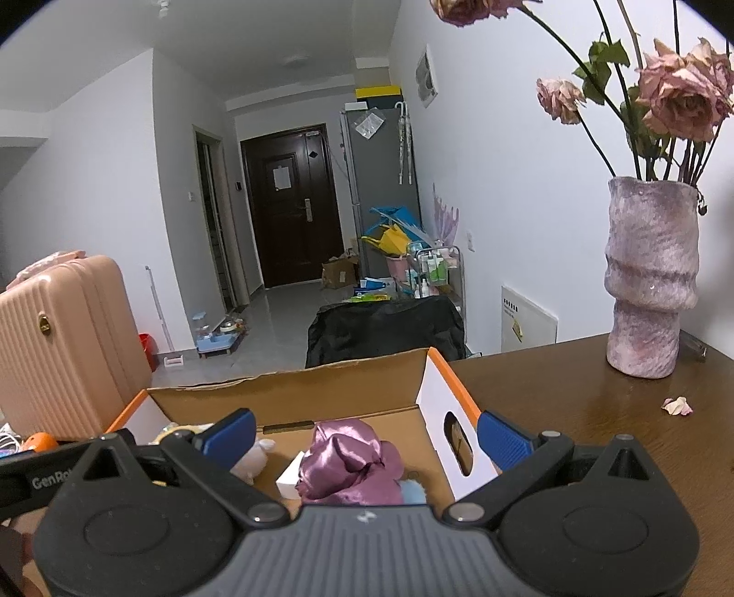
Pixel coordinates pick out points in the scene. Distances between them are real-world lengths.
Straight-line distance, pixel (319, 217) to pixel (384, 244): 7 feet.
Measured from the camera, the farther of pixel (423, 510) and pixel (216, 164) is pixel (216, 164).
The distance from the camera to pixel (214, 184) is 11 feet.
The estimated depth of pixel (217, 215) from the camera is 11 feet.
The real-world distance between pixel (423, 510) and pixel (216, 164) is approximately 14 feet.
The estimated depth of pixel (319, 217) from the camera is 14 feet.
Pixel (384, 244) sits 8 feet from the camera.
